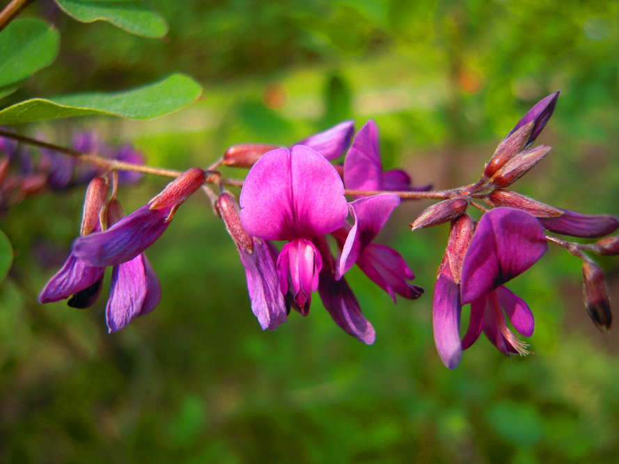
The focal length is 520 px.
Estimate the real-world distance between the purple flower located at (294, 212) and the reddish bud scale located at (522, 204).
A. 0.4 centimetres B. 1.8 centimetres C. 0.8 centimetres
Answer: B
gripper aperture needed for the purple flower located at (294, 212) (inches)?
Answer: 0.3 inches
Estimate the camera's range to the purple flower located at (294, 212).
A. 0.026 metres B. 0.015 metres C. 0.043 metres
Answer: C
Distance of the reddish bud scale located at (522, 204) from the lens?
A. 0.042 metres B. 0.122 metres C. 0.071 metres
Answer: A
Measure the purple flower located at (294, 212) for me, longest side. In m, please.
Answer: 0.013 metres
